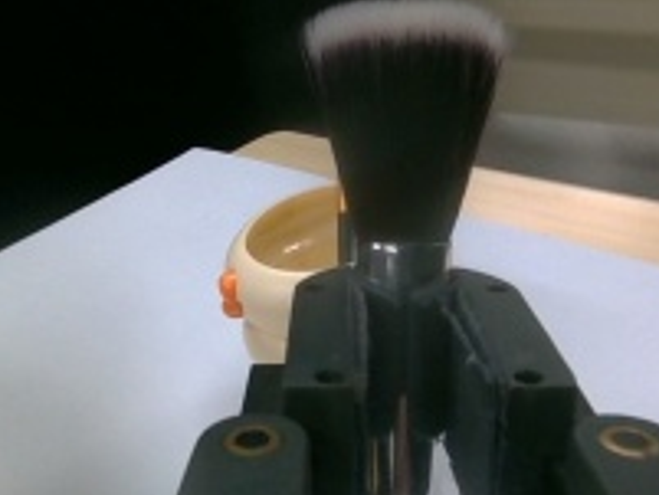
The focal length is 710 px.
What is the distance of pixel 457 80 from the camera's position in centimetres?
8.2

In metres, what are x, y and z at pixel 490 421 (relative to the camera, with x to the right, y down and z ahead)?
(0.017, 0.019, 0.075)

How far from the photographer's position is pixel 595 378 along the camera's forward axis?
339 mm

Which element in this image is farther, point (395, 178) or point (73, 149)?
point (73, 149)

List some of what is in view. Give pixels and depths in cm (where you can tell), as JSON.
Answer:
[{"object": "holder", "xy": [290, 254]}, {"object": "brush", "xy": [401, 103], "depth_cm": 8.3}]

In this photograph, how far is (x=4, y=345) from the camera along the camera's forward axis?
1.545 feet

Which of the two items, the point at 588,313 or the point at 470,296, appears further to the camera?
the point at 588,313

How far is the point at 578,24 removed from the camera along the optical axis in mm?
1524

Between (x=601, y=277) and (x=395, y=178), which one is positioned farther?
(x=601, y=277)

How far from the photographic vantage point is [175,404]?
1.267ft

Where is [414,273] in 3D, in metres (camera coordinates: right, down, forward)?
(0.011, 0.003, 0.089)

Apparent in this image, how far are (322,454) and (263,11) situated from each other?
47.15 inches

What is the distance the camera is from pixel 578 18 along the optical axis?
4.976 ft

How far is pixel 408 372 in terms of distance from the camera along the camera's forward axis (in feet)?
0.302

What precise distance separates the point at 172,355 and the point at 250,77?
2.780 ft

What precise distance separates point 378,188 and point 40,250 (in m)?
0.556

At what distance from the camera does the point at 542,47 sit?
160.5 cm

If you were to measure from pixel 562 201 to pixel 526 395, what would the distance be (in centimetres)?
48.5
